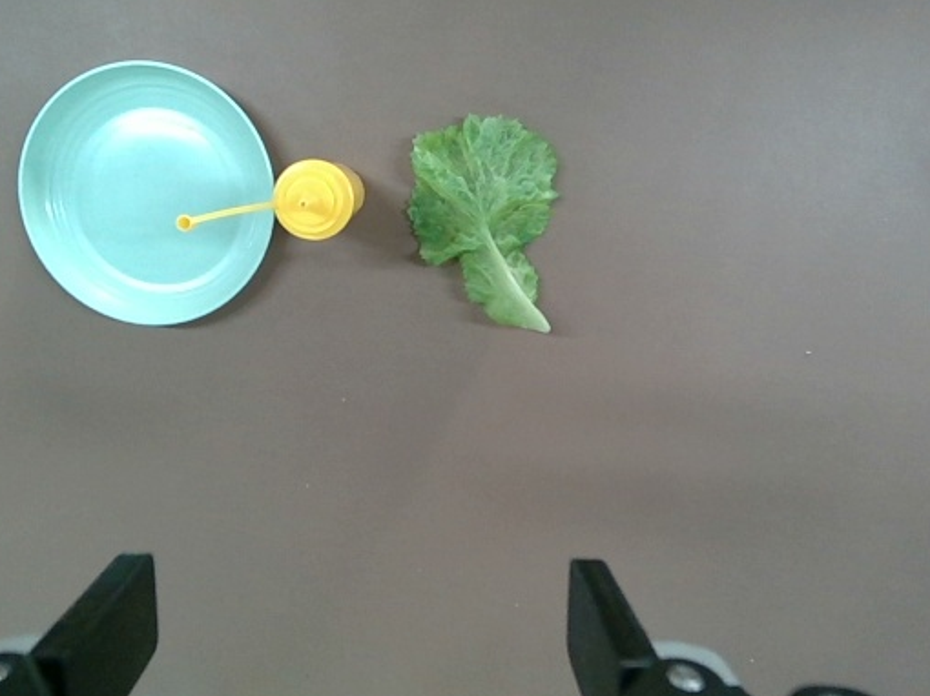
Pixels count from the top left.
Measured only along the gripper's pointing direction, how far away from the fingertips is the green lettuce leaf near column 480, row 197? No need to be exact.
15in ahead.
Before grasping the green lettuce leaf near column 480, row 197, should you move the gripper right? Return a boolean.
true
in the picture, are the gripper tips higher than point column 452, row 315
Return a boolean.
False.
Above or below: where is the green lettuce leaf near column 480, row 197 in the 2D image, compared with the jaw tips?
The green lettuce leaf near column 480, row 197 appears above the jaw tips in the 2D image.
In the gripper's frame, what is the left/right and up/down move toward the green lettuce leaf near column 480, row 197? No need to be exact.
Move 3in right and 4in up.
